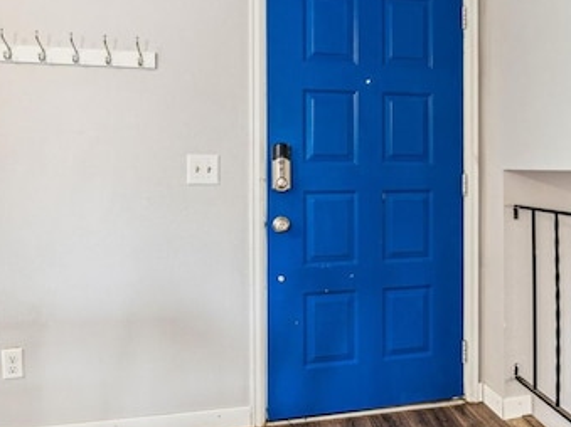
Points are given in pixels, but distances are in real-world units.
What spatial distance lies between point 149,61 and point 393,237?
1.31m

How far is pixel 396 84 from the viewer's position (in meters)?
2.22

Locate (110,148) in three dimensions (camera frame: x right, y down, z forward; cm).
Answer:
(-70, -28, 219)

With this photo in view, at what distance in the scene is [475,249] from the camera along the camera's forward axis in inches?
90.5

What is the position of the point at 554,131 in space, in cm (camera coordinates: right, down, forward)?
(103, -31, 174)

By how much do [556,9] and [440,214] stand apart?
1019mm

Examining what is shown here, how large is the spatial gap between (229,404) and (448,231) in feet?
4.13

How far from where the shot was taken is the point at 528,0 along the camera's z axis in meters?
1.88

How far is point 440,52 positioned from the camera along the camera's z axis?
222 centimetres

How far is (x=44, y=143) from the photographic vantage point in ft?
7.14

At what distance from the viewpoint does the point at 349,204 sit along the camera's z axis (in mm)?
2258

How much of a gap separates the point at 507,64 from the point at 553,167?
0.58m

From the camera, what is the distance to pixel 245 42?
2177mm

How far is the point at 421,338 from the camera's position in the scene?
7.64ft

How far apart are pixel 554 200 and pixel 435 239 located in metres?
0.58

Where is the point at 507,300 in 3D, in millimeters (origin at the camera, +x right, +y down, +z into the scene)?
(1033, 403, 2184)

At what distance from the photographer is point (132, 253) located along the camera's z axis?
7.32 feet

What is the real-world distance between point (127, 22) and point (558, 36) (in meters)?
1.74
